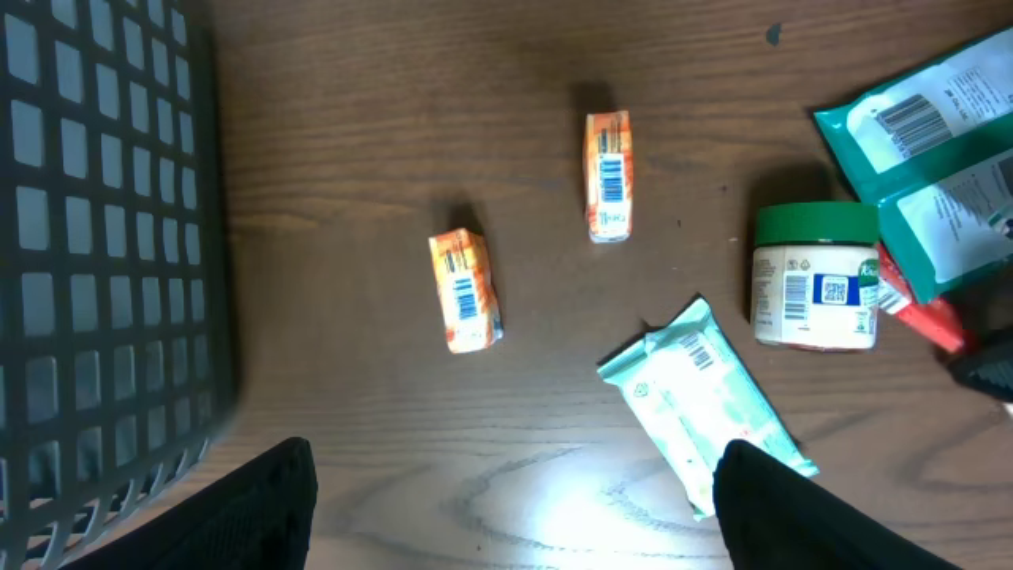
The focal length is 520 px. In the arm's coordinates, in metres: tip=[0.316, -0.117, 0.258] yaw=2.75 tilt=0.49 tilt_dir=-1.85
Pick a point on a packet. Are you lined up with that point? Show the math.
Packet: at (694, 398)
Going straight down, the gripper lands at: (532, 346)
Gap right in the picture ≈ 0.105 m
Gap up in the picture ≈ -0.030 m
Picture right, in the arm's axes = (cos(yaw), sin(yaw)) = (cos(2.75), sin(2.75)) = (-0.924, 0.382)
Picture up, in the arm's axes = (-sin(yaw), cos(yaw)) = (-0.382, -0.924)
Move = gap right × picture right + gap up × picture up = 0.105 × (-0.924, 0.382) + (-0.030) × (-0.382, -0.924) = (-0.086, 0.068) m
Goal = tip + move = (0.316, -0.117) + (-0.086, 0.068) = (0.230, -0.049) m
Distance to move = √((-0.086)² + 0.068²) = 0.110 m
Lined up (within 0.02 m)? 0.110 ≥ 0.02, so no
